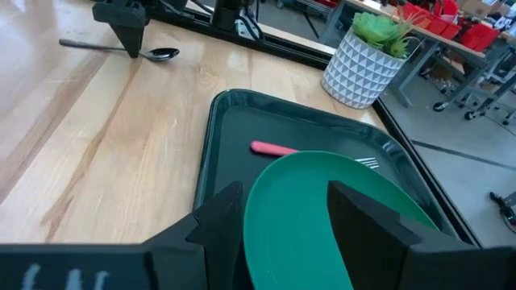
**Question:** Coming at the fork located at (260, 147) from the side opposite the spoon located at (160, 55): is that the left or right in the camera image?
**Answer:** Right.

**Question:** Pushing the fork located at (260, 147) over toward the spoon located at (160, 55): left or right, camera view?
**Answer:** Left.

